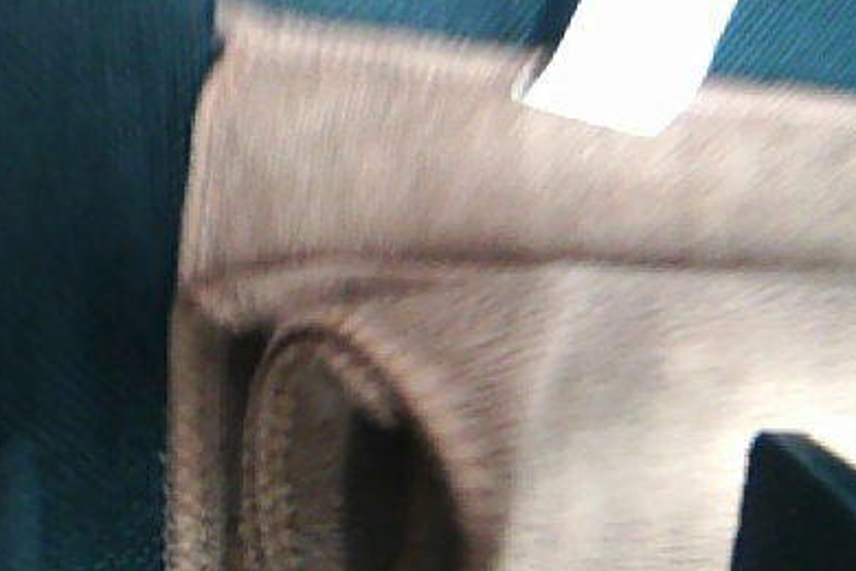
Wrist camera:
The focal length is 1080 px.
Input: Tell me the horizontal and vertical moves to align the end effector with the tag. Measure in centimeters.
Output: Right: 4.4 cm and up: 3.8 cm
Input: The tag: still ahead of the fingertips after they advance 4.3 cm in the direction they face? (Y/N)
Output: Y
